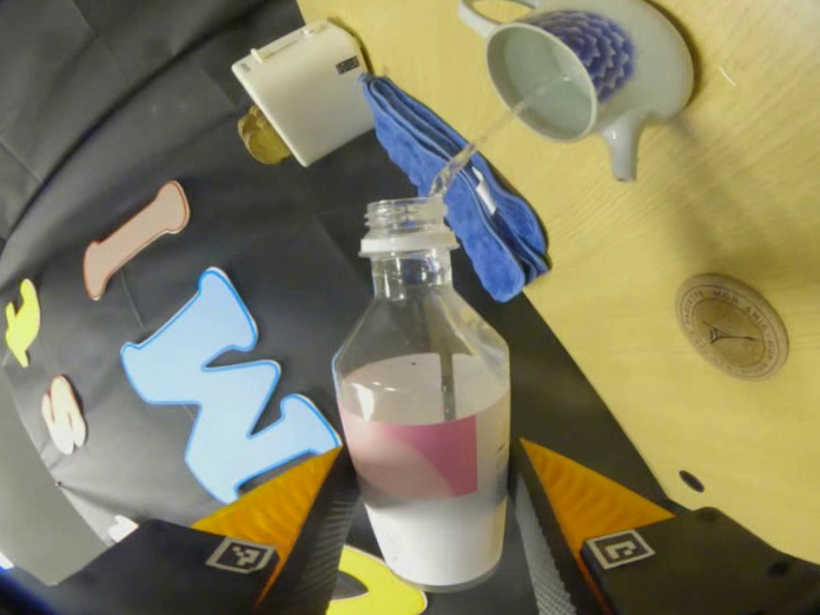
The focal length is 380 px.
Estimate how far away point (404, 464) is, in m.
0.102
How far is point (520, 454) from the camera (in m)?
0.123
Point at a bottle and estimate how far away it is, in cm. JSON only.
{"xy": [423, 355], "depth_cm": 10.3}
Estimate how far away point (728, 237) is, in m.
0.156
